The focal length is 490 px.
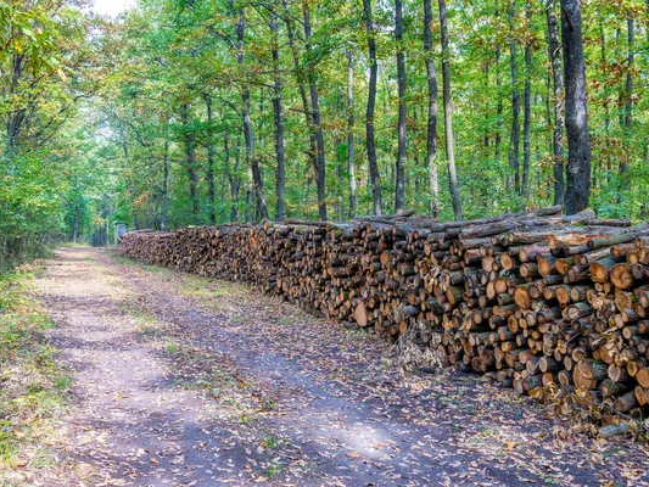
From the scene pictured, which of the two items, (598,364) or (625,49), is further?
(625,49)

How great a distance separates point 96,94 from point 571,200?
758 inches

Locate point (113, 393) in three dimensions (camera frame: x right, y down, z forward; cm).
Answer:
(-229, 164, 538)

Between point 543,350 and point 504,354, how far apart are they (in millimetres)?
617

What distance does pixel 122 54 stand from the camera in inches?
844

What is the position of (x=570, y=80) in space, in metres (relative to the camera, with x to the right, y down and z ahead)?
(4.17, -2.75, 8.25)

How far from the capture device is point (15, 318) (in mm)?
8344

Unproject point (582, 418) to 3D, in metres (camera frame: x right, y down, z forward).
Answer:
(2.38, 1.61, 4.50)

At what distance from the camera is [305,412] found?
5.11m

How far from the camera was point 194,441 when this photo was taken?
429cm

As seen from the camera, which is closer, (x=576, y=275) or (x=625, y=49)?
(x=576, y=275)

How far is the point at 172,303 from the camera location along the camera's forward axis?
11.9m

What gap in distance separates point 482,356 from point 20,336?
21.2ft

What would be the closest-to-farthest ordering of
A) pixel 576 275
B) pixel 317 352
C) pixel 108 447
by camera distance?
pixel 108 447
pixel 576 275
pixel 317 352

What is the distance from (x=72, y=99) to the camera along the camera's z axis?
65.1 ft

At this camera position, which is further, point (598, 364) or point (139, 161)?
point (139, 161)

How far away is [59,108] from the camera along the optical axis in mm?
21788

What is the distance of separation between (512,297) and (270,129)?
19991 millimetres

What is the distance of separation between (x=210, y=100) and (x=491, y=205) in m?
17.4

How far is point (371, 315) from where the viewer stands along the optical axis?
8542 millimetres

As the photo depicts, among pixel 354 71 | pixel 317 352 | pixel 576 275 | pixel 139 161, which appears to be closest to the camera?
pixel 576 275

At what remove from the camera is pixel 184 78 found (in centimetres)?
1692

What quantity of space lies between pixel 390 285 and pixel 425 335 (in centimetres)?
119
